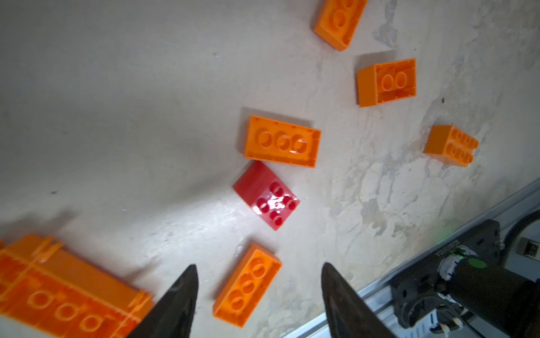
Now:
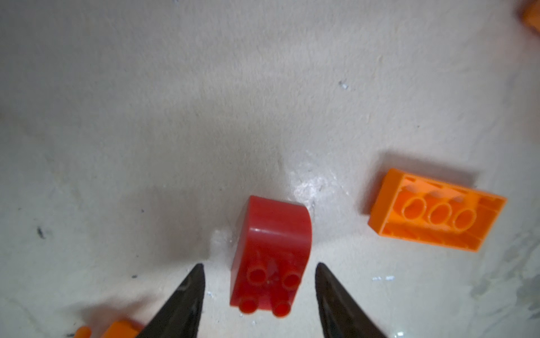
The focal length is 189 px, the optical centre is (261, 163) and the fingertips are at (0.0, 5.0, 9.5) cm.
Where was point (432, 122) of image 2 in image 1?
[278, 85]
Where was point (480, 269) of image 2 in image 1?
[332, 194]
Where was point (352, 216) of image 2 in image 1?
[235, 153]
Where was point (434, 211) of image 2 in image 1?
[280, 141]
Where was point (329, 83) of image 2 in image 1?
[207, 54]
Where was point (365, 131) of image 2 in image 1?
[235, 86]
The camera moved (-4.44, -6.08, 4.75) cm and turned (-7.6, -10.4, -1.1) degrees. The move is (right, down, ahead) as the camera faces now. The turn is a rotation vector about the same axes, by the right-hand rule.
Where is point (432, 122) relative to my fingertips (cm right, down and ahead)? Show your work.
In image 1: (278, 85)
Lens distortion: small
Corrected for the turn = (278, 85) rotated by (7.6, 10.4, 1.1) degrees = (318, 51)
Shift in x = 318 - 432 = -114 px
Pixels from centre = 318 - 261 = 57 px
Depth = (focal length * move right - pixels from centre * move ahead) / shift = (189 * (-4.44) - 57 * 4.75) / (-114) = (-839.16 - 270.75) / (-114) = -1109.91 / (-114) = 9.7 cm
Right of the camera = (x - centre x) * depth / focal length = (432 - 261) * 9.7 / 189 = 8.8 cm
Down from the camera = (y - centre y) * depth / focal length = (122 - 163) * 9.7 / 189 = -2.1 cm
From the fingertips = (right, down, depth) - fingertips = (8.8, -2.1, 9.7) - (0.0, 5.0, 9.5) = (8.8, -7.1, 0.2) cm
Between the fingers? no
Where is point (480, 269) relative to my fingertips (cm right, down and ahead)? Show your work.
In image 1: (332, 194)
Lens distortion: small
Corrected for the turn = (332, 194) rotated by (7.6, 10.4, 1.1) degrees = (373, 172)
Shift in x = 373 - 480 = -107 px
Pixels from centre = 373 - 261 = 112 px
Depth = (focal length * move right - pixels from centre * move ahead) / shift = (189 * (-4.44) - 112 * 4.75) / (-107) = (-839.16 - 532) / (-107) = -1371.16 / (-107) = 12.8 cm
Right of the camera ≈ 14.9 cm
Down from the camera ≈ 6.7 cm
From the fingertips = (right, down, depth) - fingertips = (14.9, 6.7, 12.8) - (0.0, 5.0, 9.5) = (14.9, 1.7, 3.3) cm
Between the fingers? no
